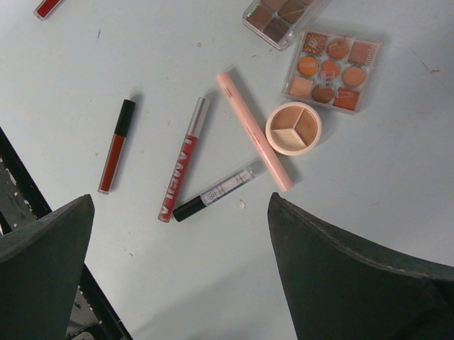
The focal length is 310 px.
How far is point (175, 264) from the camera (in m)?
0.331
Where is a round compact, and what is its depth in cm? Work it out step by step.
Position in the image: (293, 131)
Opposite edges: (265, 129), (321, 129)
Size in the image = 321 - 265 = 56 px
Actual size ≈ 4.8 cm
Distance = focal length · actual size / size in the image = 310 · 4.8 / 56 = 26.6 cm
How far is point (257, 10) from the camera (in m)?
0.299
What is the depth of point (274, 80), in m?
0.301
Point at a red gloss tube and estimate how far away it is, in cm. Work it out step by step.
Position in the image: (191, 138)
Opposite edges: (162, 220), (205, 99)
Size in the image = √((205 - 162)² + (220 - 99)²) = 128 px
Actual size ≈ 13.1 cm
Distance = focal length · actual size / size in the image = 310 · 13.1 / 128 = 31.7 cm
